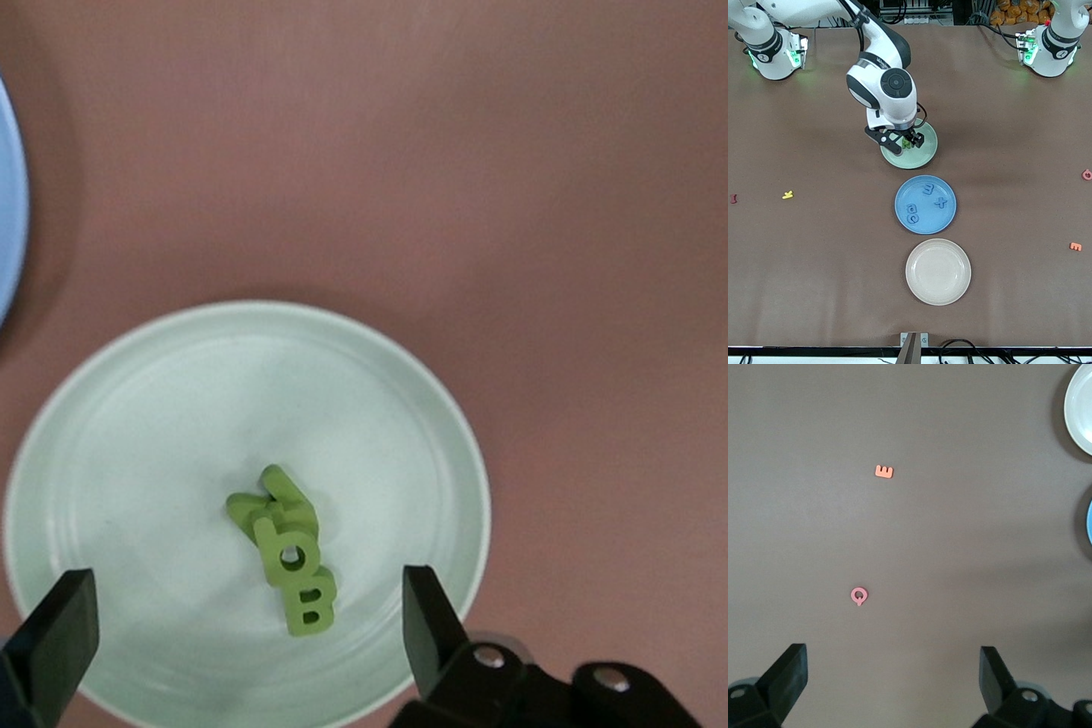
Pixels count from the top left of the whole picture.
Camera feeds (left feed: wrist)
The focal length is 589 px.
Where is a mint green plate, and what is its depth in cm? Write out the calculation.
Location: (135, 440)
Endpoints: (3, 514), (490, 514)
Size in the image = 490 − 3 = 487 px
True size ≈ 19.4 cm
Distance = focal length × true size / size in the image = 589 × 19.4 / 487 = 23.5 cm
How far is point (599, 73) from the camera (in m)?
0.238
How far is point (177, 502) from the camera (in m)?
0.256
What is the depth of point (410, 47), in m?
0.230
